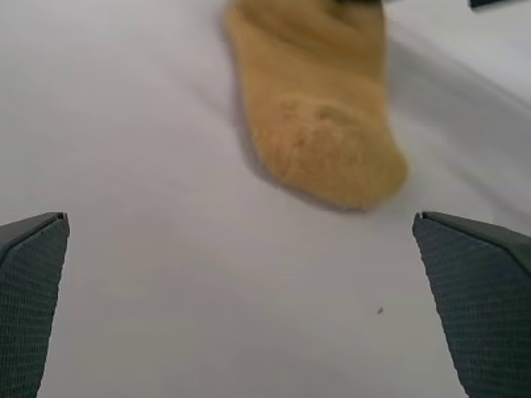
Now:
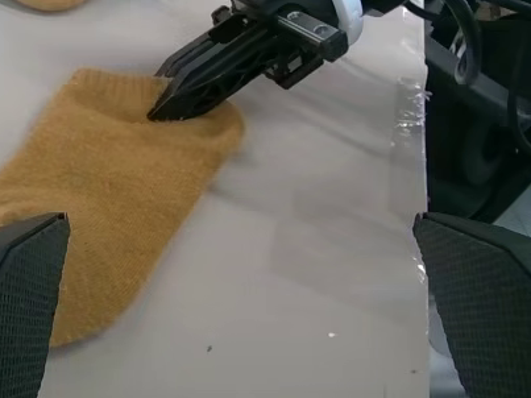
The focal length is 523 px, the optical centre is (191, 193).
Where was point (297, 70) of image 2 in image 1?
moved
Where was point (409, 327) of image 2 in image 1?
out of view
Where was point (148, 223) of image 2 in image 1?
[346, 181]
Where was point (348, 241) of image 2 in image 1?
out of view
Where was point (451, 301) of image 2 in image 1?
on the gripper
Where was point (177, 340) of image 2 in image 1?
[354, 290]
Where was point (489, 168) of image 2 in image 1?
out of view
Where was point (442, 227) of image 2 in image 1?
on the gripper
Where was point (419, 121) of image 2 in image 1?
out of view
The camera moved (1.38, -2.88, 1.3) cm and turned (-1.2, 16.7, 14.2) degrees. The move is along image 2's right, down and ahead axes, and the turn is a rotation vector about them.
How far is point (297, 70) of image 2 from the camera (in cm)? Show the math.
In image 1: it moved, so can't triangulate
Depth by eye ≈ 27.5 cm
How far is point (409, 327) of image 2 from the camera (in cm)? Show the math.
In image 1: out of view, so can't triangulate
Depth by eye ≈ 21.0 cm
